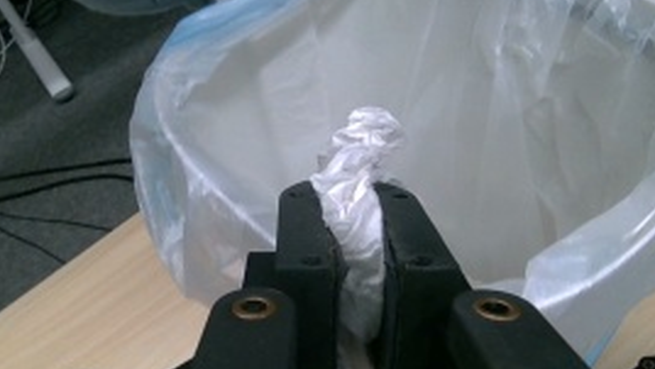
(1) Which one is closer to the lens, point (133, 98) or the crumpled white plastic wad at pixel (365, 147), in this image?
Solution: the crumpled white plastic wad at pixel (365, 147)
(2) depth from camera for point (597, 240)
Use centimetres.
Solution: around 16.6 centimetres
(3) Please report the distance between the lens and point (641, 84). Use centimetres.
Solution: around 23.3 centimetres
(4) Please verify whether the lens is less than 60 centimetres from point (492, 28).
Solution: yes
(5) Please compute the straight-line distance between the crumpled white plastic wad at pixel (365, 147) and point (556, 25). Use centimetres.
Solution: around 17.8 centimetres
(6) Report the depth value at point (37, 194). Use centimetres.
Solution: around 137.3 centimetres
